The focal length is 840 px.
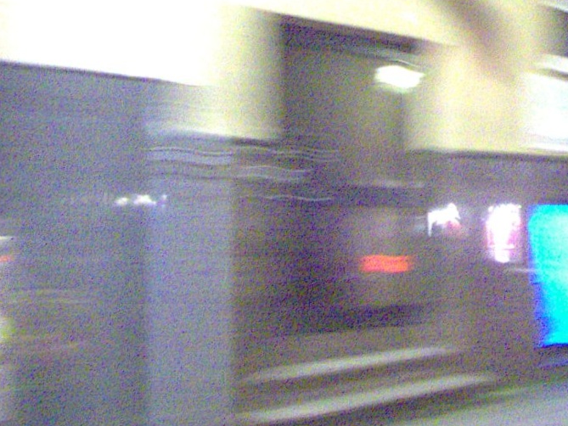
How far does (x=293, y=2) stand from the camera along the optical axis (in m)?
6.11

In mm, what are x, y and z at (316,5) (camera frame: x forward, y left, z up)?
(6196, -247, 1451)

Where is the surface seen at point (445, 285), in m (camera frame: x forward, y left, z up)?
(6.77, -1.31, -0.57)

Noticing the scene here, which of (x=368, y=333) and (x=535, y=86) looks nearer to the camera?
(x=368, y=333)

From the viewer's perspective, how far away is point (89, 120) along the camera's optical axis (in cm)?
526

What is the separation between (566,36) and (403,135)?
2.03 meters

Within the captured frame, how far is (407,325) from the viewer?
22.1 feet

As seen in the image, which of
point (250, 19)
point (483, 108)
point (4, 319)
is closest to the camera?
point (4, 319)

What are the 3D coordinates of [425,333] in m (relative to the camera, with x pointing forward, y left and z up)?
(6.85, -1.16, -0.95)

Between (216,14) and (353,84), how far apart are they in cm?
240

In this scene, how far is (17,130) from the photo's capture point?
5.06 meters

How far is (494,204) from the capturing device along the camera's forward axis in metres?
6.94

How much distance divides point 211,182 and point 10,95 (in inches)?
48.7

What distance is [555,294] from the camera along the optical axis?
26.9 ft

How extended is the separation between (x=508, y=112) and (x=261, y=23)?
242 centimetres

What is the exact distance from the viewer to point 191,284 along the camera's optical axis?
5518 millimetres

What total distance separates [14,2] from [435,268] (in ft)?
11.7

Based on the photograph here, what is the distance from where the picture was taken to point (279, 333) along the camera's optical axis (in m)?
6.15

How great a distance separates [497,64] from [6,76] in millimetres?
3989

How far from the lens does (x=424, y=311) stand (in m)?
6.84

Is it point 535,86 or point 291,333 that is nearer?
point 291,333

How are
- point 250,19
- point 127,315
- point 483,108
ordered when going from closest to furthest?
point 127,315 → point 250,19 → point 483,108

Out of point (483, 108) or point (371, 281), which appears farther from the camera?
point (371, 281)
